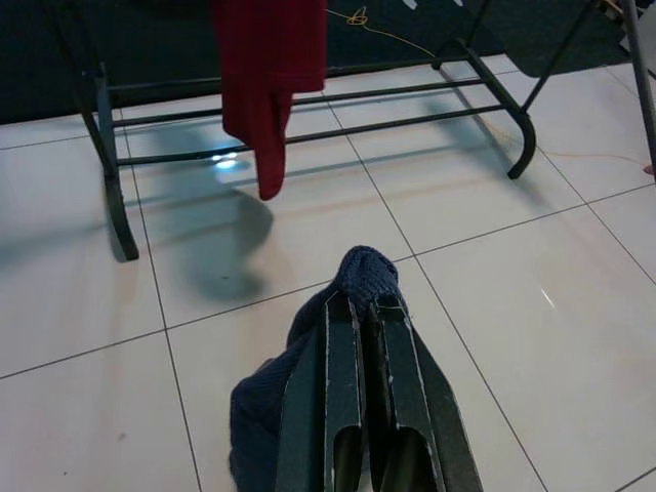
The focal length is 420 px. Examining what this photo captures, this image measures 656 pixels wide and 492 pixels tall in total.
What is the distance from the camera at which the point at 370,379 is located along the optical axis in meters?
0.08

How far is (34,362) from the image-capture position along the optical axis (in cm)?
72.0

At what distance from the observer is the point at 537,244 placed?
3.373 ft

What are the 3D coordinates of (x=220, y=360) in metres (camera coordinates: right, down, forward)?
(-0.211, 0.221, 0.770)

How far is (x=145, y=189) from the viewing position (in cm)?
94.2

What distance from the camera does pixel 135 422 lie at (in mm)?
692

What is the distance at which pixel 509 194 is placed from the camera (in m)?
1.11

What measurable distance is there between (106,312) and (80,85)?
41.0cm

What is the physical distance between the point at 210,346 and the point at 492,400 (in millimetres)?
557

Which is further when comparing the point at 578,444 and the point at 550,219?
the point at 550,219

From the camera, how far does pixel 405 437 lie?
0.07m

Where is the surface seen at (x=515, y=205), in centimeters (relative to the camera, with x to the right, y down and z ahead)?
(47.6, -9.5, 108.7)

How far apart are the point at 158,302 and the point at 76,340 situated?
15.2 centimetres

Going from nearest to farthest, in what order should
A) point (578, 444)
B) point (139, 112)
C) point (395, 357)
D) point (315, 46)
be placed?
point (395, 357) < point (315, 46) < point (578, 444) < point (139, 112)

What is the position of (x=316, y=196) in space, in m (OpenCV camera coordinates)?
(-0.042, -0.110, 0.997)

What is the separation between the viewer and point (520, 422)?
804 millimetres

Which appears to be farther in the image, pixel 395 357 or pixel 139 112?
pixel 139 112

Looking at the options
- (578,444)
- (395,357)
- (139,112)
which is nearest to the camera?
(395,357)

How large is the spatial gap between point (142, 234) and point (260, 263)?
0.26 metres

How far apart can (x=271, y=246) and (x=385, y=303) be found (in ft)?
2.72

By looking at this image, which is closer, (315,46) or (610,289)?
(315,46)

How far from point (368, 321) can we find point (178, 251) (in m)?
0.85

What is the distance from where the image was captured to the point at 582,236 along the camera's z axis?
1.07 m
